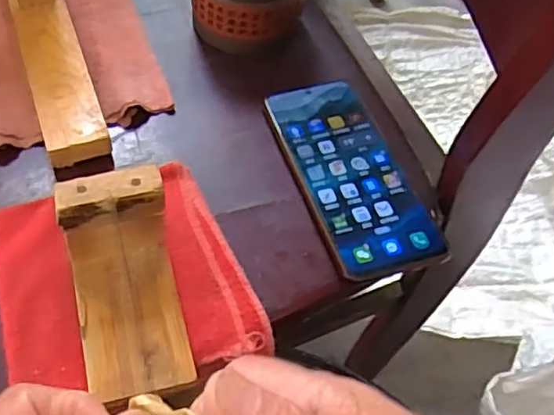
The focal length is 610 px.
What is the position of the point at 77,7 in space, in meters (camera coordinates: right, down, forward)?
(-0.175, -0.176, 0.506)

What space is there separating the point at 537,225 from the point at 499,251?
78mm

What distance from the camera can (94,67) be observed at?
470 mm

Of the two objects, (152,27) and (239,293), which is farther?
(152,27)

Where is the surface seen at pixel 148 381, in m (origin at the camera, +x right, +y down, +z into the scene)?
(-0.072, 0.097, 0.336)

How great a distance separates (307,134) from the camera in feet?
1.508

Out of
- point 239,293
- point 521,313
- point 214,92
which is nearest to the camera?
point 239,293

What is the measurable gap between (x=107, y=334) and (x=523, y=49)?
0.284 meters

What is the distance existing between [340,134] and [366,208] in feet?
0.217

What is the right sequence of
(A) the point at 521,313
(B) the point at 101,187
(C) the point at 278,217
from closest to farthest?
(B) the point at 101,187 < (C) the point at 278,217 < (A) the point at 521,313

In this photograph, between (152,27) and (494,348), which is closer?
(152,27)

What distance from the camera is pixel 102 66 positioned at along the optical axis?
1.549 ft

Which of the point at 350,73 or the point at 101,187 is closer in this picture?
the point at 101,187

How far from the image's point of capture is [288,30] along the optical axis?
1.699ft

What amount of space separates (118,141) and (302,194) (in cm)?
14.3

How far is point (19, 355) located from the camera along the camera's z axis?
13.70 inches

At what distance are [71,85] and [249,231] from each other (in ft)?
0.573

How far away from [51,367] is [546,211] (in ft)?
2.555

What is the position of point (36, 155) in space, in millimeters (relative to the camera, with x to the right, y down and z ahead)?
(-179, -39, 431)

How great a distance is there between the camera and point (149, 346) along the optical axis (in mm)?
346

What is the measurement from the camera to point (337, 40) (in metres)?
0.535

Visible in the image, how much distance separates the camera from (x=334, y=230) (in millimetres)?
420

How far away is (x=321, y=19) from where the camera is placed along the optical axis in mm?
543
